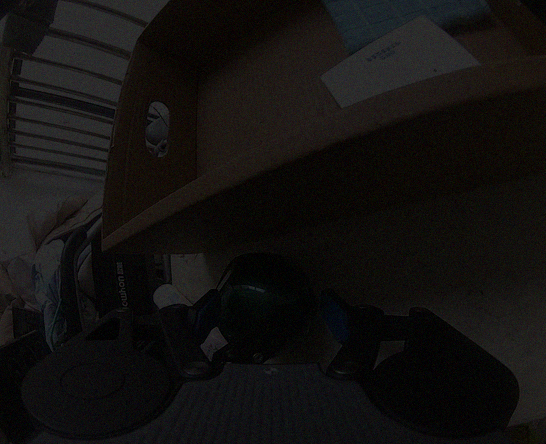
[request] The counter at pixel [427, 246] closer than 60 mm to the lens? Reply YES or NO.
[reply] NO
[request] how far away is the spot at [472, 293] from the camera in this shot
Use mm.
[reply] about 114 mm
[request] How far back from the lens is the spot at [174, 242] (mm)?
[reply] about 176 mm
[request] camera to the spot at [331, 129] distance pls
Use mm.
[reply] about 60 mm
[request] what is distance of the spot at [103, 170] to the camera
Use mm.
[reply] about 1116 mm
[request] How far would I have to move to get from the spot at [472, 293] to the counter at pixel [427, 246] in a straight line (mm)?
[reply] about 43 mm
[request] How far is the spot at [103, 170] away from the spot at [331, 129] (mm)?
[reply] about 1425 mm
